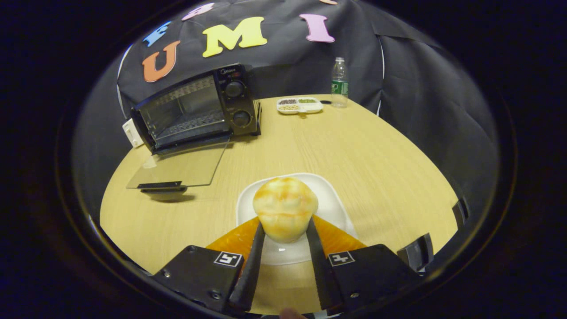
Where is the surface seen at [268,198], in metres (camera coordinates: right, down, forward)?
(-0.016, 0.040, 0.135)

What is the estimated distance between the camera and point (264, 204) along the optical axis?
0.13m

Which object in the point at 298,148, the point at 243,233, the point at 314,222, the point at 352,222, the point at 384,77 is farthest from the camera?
the point at 384,77

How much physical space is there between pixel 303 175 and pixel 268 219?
12.0 cm

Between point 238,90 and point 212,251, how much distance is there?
29.7 cm

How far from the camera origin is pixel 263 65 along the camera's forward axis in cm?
58.1

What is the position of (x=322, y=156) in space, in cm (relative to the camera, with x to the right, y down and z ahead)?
(7.3, -1.3, 26.3)

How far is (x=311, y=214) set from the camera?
137mm

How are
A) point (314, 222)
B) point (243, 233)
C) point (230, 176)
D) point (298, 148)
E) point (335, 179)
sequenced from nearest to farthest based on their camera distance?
point (243, 233), point (314, 222), point (335, 179), point (230, 176), point (298, 148)

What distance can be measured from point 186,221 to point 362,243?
242 mm

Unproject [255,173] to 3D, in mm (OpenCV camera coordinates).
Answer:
(-52, 20, 247)

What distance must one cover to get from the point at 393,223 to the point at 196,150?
0.45 meters

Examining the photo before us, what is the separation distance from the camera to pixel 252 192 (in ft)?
0.69

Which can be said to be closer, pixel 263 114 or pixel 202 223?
pixel 202 223

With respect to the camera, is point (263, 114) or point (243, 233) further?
point (263, 114)

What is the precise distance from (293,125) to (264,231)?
31.4 centimetres

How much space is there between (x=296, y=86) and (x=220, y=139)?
0.60 metres

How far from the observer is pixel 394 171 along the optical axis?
0.21 meters

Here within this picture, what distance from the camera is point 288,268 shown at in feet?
0.39

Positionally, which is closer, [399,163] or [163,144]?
[399,163]

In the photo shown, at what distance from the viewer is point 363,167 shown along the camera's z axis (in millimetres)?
230

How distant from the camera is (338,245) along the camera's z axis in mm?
81

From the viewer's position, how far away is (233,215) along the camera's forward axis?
0.18 meters
